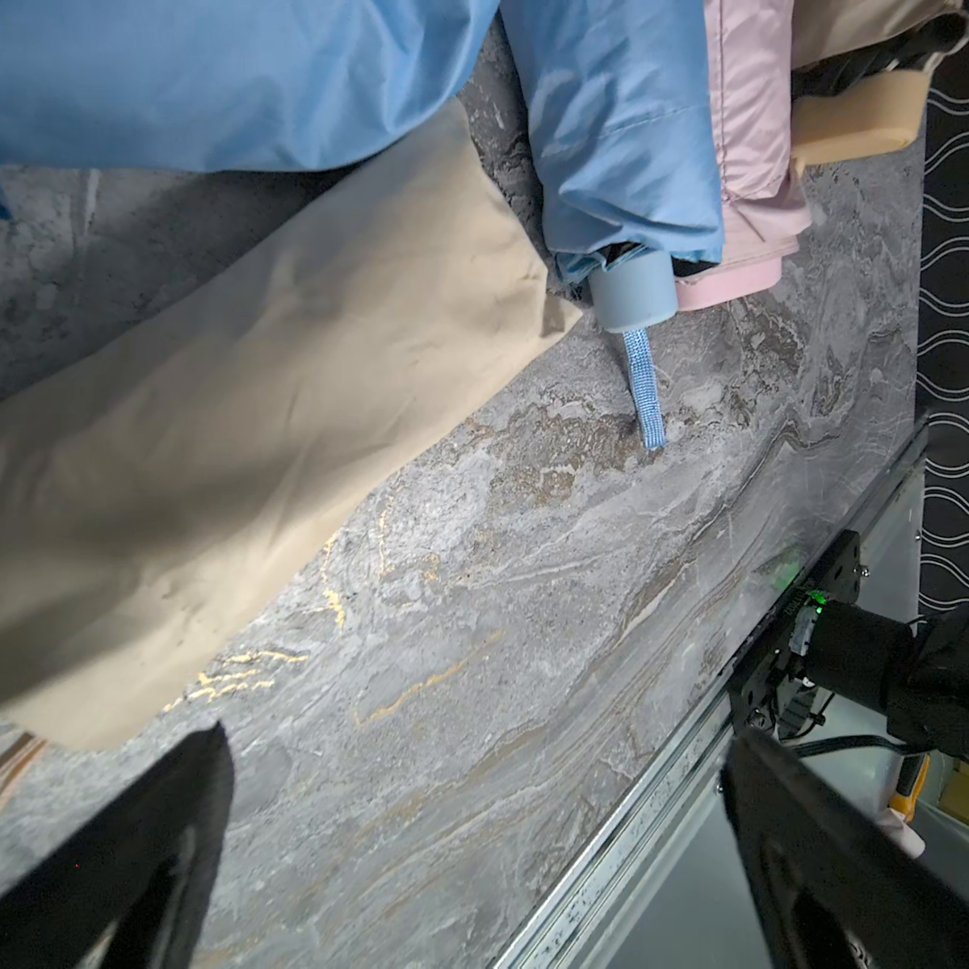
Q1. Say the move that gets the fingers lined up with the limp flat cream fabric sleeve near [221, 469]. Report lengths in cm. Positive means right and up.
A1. (-5.6, 3.4)

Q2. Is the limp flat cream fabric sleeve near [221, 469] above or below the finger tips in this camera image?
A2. above

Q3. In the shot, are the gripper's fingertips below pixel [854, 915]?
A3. no

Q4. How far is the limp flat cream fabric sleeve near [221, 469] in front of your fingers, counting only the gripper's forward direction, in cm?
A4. 4.1

